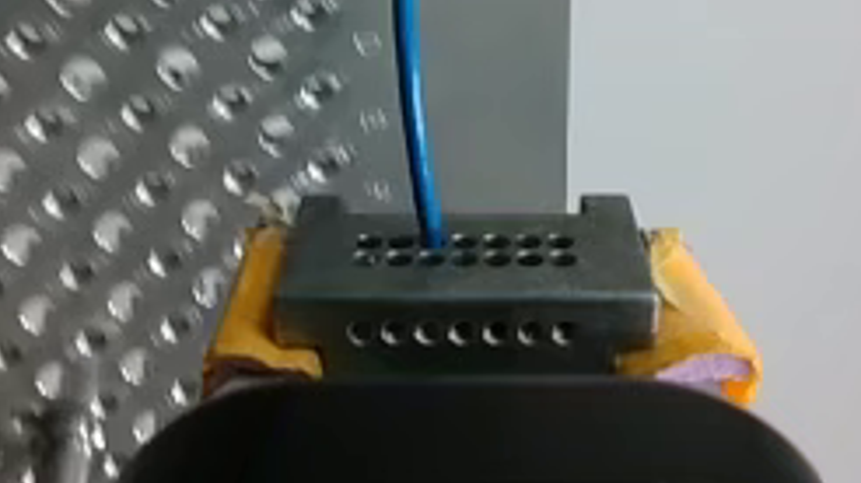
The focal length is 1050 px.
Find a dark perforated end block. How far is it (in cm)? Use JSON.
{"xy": [530, 299], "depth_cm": 11.2}
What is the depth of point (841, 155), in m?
1.114
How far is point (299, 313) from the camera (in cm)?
11.3
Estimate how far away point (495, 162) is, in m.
0.265
